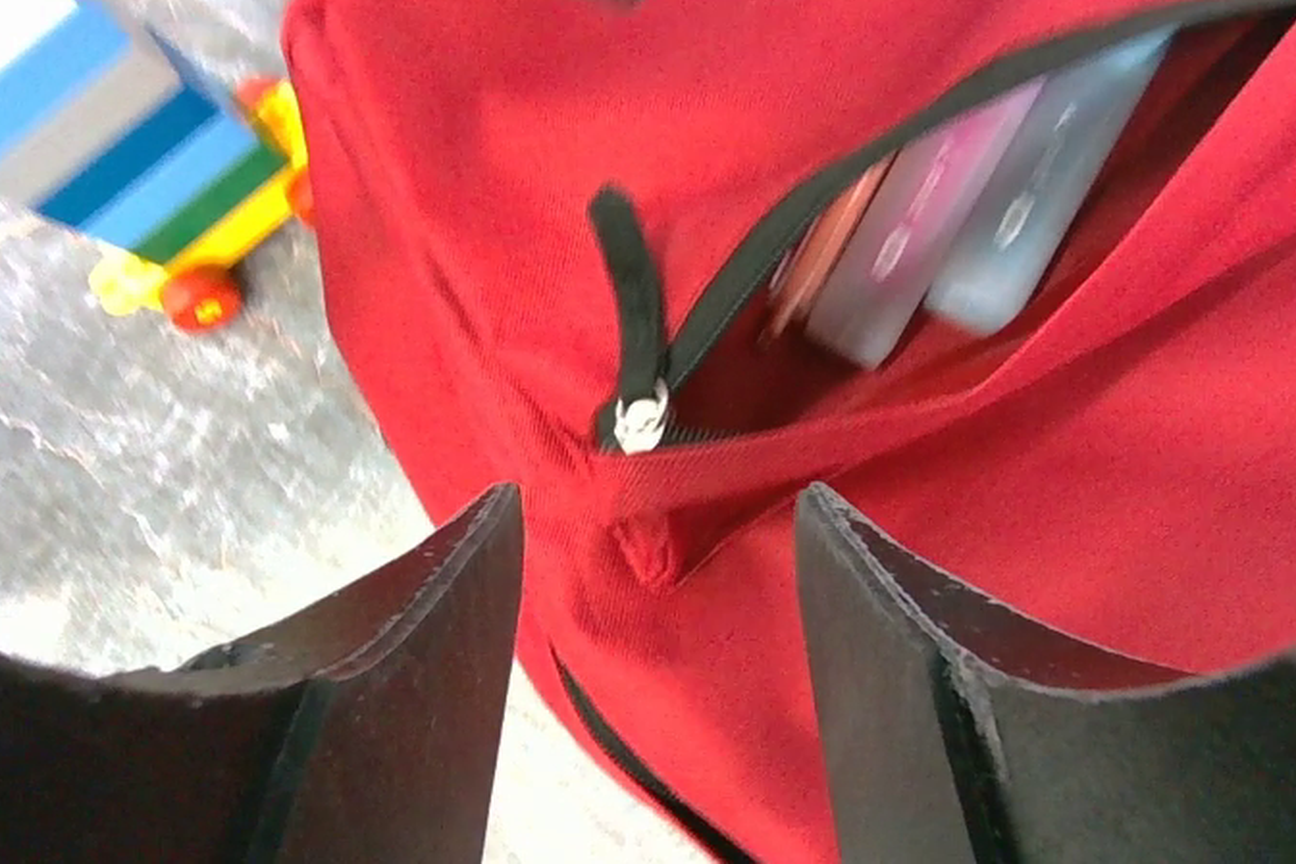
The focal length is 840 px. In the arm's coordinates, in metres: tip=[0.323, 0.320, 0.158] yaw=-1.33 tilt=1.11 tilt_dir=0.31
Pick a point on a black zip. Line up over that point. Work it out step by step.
Black zip: at (663, 362)
Going straight down, the gripper lands at: (688, 519)
Gap right in the picture ≈ -0.002 m
Gap up in the picture ≈ 0.030 m
Picture right, in the arm's axes = (cos(yaw), sin(yaw)) = (cos(-1.33), sin(-1.33)) = (0.238, -0.971)
Picture up, in the arm's axes = (-sin(yaw), cos(yaw)) = (0.971, 0.238)
Move = gap right × picture right + gap up × picture up = -0.002 × (0.238, -0.971) + 0.030 × (0.971, 0.238) = (0.029, 0.009) m
New position = tip + move = (0.323, 0.320) + (0.029, 0.009) = (0.352, 0.329) m
Length of the move = √(0.029² + 0.009²) = 0.030 m
Lined up before moving (within 0.02 m)? 0.030 ≥ 0.02, so no
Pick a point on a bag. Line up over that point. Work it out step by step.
Bag: at (1185, 464)
Going straight down, the gripper lands at: (688, 519)
Gap right in the picture ≈ 0.117 m
Gap up in the picture ≈ 0.014 m
Picture right, in the arm's axes = (cos(yaw), sin(yaw)) = (cos(-1.33), sin(-1.33)) = (0.238, -0.971)
Picture up, in the arm's axes = (-sin(yaw), cos(yaw)) = (0.971, 0.238)
Move = gap right × picture right + gap up × picture up = 0.117 × (0.238, -0.971) + 0.014 × (0.971, 0.238) = (0.041, -0.110) m
New position = tip + move = (0.323, 0.320) + (0.041, -0.110) = (0.364, 0.210) m
Length of the move = √(0.041² + (-0.110)²) = 0.117 m
Lined up before moving (within 0.02 m)? 0.117 ≥ 0.02, so no
